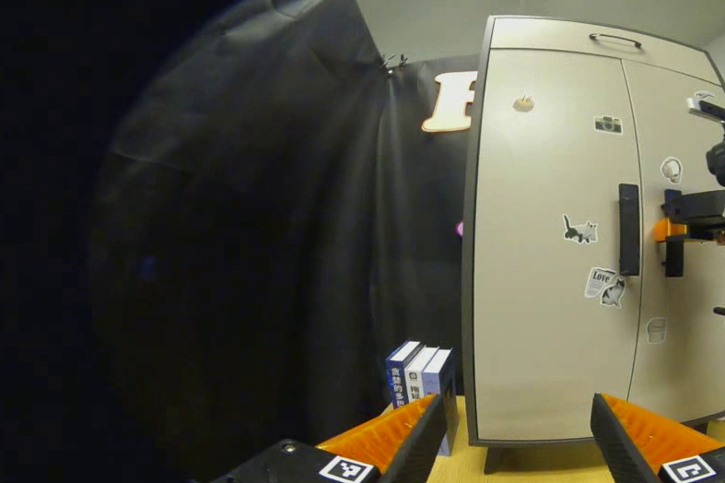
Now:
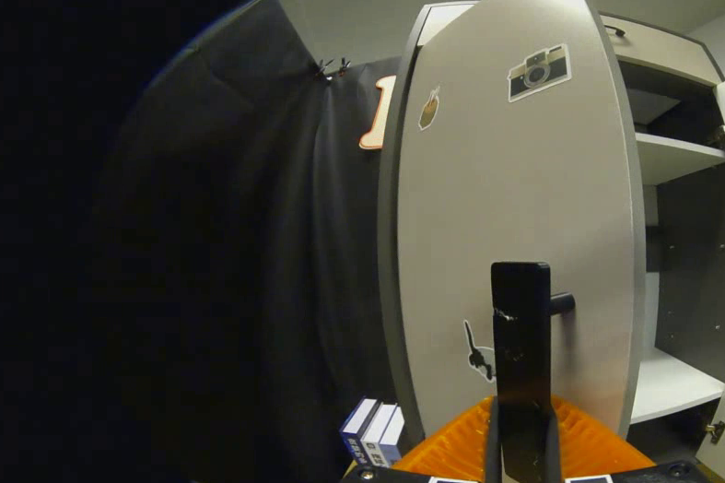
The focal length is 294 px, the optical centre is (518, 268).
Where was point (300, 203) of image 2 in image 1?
[366, 173]
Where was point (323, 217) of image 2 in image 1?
[385, 187]
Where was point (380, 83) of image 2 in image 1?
[438, 78]
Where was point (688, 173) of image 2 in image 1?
hidden
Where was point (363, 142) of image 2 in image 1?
[425, 126]
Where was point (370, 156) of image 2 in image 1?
[432, 138]
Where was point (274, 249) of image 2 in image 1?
[342, 206]
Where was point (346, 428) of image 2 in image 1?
[393, 357]
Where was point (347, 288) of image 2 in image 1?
[402, 249]
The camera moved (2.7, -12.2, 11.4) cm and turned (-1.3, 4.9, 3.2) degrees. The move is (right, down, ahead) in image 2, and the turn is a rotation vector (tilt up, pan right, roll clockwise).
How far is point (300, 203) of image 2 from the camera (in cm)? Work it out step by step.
Match in image 1: (366, 173)
Lens distortion: too large to triangulate
Depth by eye ≈ 59.9 cm
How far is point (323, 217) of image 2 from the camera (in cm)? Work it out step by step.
Match in image 1: (385, 187)
Lens distortion: too large to triangulate
Depth by eye ≈ 65.4 cm
